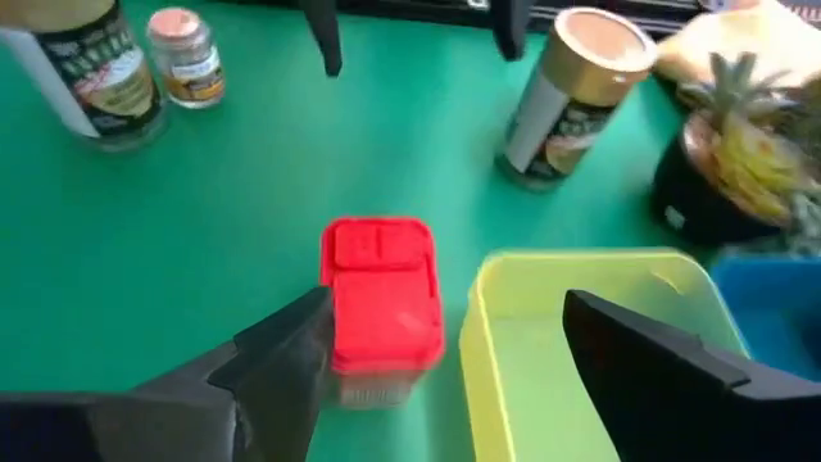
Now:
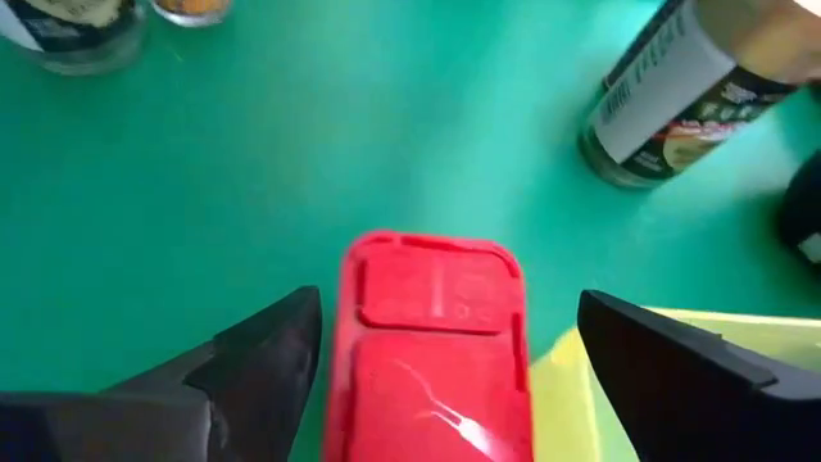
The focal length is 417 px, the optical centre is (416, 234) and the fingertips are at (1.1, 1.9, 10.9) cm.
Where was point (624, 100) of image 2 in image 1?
[516, 128]
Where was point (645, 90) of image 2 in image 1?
[525, 120]
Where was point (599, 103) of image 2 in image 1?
[506, 132]
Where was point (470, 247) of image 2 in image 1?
[397, 221]
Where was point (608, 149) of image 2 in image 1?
[514, 164]
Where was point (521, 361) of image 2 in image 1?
[432, 280]
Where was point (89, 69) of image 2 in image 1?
[130, 146]
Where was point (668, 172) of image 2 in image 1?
[559, 175]
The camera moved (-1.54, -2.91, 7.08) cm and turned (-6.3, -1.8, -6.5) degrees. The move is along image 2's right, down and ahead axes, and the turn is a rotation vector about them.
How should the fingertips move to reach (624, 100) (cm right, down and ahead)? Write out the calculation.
Match in image 1: (516, 128)
Lens distortion: small
With the camera's turn undone = (516, 128) rotated by (6.3, 1.8, 6.5) degrees = (548, 90)
Parallax in x = 548 - 624 = -76 px
Pixels from centre = 548 - 416 = 132 px
Depth = (focal length × move right - pixels from centre × move ahead) / parallax = (417 × (-1.54) - 132 × 7.08) / (-76) = (-642.18 - 934.56) / (-76) = -1576.74 / (-76) = 20.7 cm
Right of the camera = (x - centre x) × depth / focal length = (624 - 416) × 20.7 / 417 = 10.3 cm
Down from the camera = (y - centre y) × depth / focal length = (100 - 234) × 20.7 / 417 = -6.7 cm
Offset = (right, down, depth) - fingertips = (10.3, -6.7, 20.7) - (1.1, 1.9, 10.9) = (9.2, -8.6, 9.8) cm
Between the fingers? no
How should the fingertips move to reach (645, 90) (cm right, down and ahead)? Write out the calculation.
Match in image 1: (525, 120)
Lens distortion: small
With the camera's turn undone = (525, 120) rotated by (6.3, 1.8, 6.5) degrees = (559, 82)
Parallax in x = 559 - 645 = -86 px
Pixels from centre = 559 - 416 = 143 px
Depth = (focal length × move right - pixels from centre × move ahead) / parallax = (417 × (-1.54) - 143 × 7.08) / (-86) = (-642.18 - 1012.44) / (-86) = -1654.62 / (-86) = 19.2 cm
Right of the camera ≈ 10.7 cm
Down from the camera ≈ -6.7 cm
Offset = (right, down, depth) - fingertips = (10.7, -6.7, 19.2) - (1.1, 1.9, 10.9) = (9.6, -8.6, 8.3) cm
Between the fingers? no
